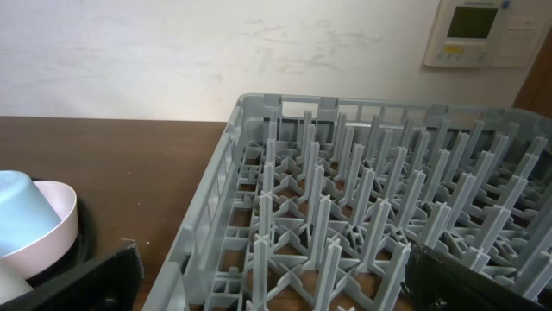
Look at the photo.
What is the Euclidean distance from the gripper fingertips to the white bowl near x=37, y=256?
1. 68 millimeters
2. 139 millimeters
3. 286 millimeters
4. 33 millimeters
3
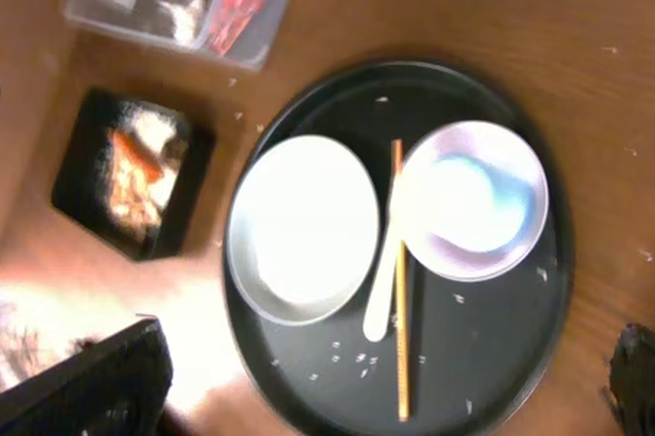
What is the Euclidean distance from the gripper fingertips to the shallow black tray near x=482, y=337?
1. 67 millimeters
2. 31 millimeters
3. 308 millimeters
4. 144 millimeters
3
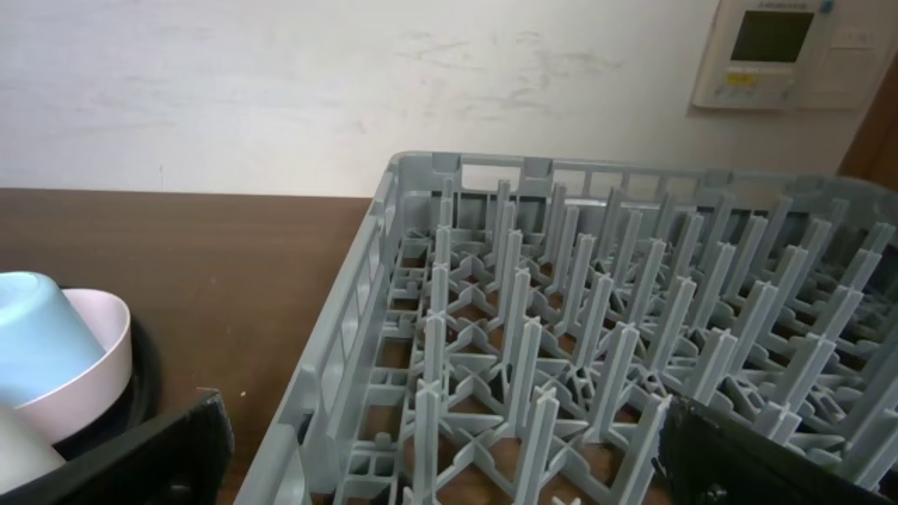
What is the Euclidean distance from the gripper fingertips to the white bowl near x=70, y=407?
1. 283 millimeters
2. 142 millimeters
1
